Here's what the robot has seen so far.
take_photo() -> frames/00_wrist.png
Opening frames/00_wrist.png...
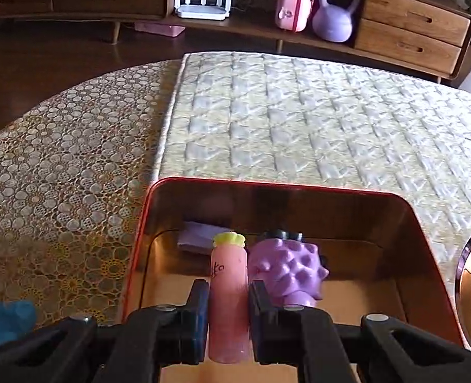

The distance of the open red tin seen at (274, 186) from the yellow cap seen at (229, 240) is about 0.099 meters.
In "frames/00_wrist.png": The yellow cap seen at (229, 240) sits 0.161 meters from the camera.
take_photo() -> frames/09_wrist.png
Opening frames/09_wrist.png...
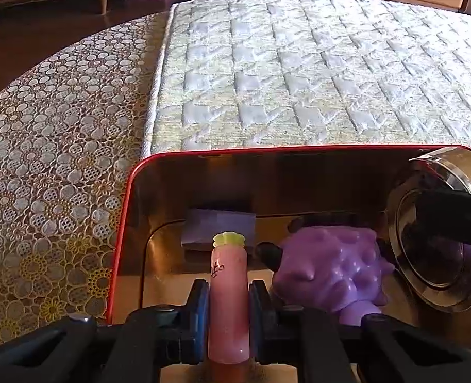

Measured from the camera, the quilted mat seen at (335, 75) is 0.331 meters away.
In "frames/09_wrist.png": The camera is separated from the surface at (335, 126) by 0.283 meters.
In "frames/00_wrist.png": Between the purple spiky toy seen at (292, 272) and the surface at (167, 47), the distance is 1.694 meters.
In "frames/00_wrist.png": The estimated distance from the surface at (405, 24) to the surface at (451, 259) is 1.470 meters.
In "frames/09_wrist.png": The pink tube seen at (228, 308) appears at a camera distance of 0.131 meters.
